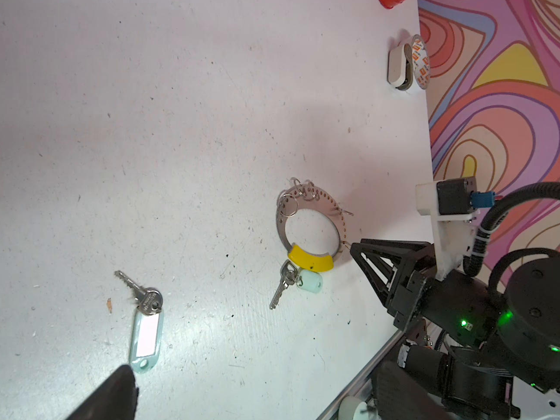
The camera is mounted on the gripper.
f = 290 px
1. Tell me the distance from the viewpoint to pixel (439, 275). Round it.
12 inches.
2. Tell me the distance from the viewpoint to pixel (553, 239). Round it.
24 inches.
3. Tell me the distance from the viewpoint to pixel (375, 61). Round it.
19 inches.
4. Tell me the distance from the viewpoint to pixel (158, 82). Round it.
9 inches.
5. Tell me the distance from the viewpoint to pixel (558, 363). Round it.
9 inches.
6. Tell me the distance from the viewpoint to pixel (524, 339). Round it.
9 inches.
